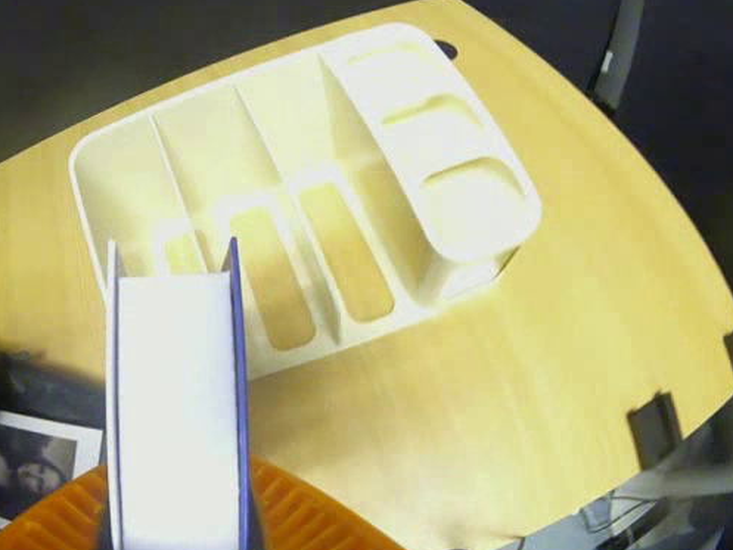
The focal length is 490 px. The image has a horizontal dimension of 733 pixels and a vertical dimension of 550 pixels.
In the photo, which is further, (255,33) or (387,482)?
(255,33)

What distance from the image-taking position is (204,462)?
0.11 metres

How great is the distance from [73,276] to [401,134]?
42.7 centimetres

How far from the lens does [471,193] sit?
1.195 feet

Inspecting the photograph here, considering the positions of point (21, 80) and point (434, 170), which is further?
point (21, 80)

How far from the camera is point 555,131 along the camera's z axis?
0.56 m

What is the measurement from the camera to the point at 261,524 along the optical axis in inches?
4.03

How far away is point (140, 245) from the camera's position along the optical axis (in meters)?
0.47

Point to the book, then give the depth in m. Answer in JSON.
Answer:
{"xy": [176, 460], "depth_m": 0.106}

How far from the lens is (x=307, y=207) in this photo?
1.713 feet

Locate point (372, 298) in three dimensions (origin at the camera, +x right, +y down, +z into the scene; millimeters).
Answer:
(7, 27, 485)

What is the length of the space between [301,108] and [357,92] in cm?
7.4

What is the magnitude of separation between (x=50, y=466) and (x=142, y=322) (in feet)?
1.32

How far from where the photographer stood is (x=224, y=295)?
12.6 cm

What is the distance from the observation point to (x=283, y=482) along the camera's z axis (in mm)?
125

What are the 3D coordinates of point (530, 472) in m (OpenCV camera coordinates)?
(0.180, 0.204, 0.409)

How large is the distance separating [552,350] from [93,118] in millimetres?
701

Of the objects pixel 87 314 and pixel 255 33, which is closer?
pixel 87 314
